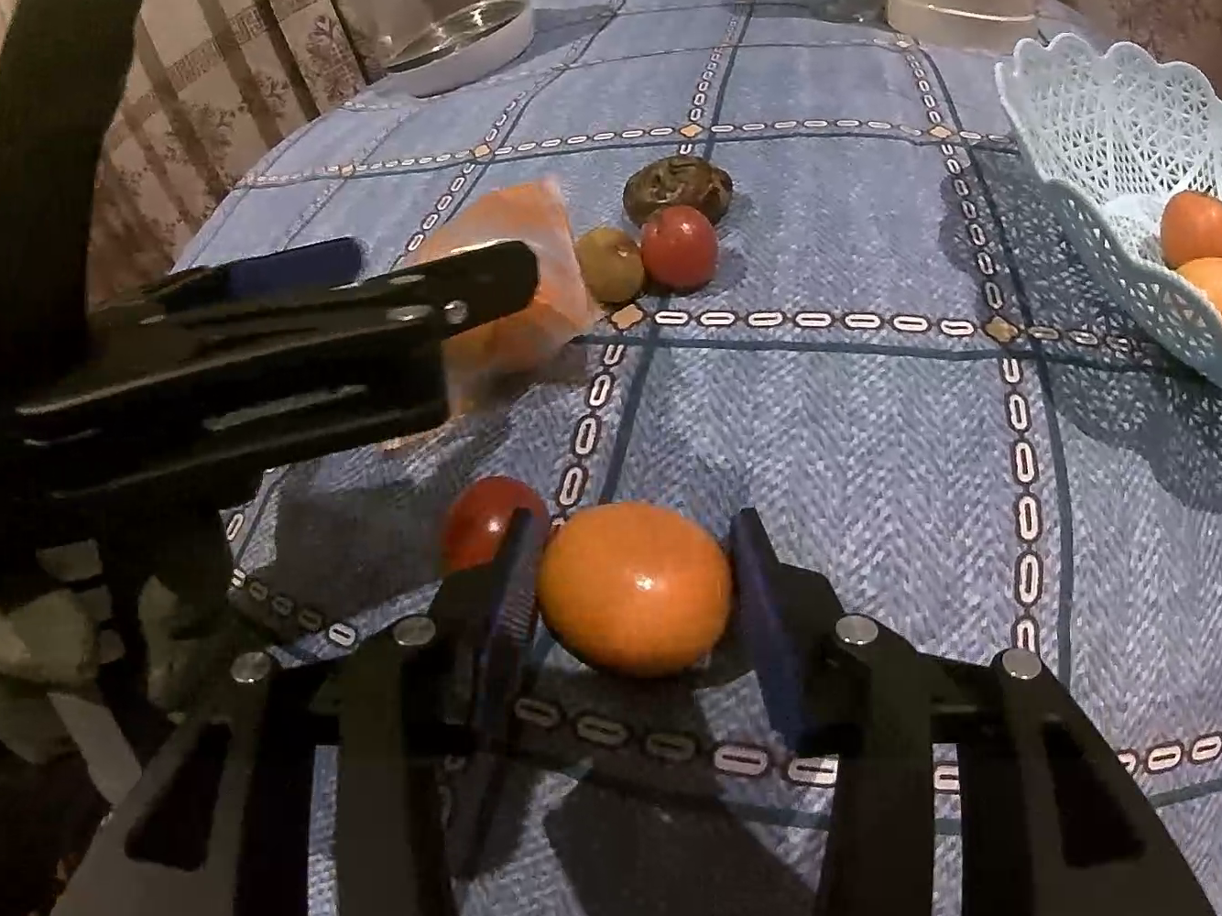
From this vantage point, how far off is the blue checked cloth in millimeters? Use a full sentence. Answer: The camera depth at the blue checked cloth is 154 mm.
width check, the small red tomato located at column 680, row 240 vs 50 mm: is it wider Answer: Nope
Given the small red tomato located at column 680, row 240 and the big orange fruit located at column 634, row 587, return the one farther from the camera. Use a full sentence. Answer: Comparing how far the small red tomato located at column 680, row 240 and the big orange fruit located at column 634, row 587 are from the camera, the farther is the small red tomato.
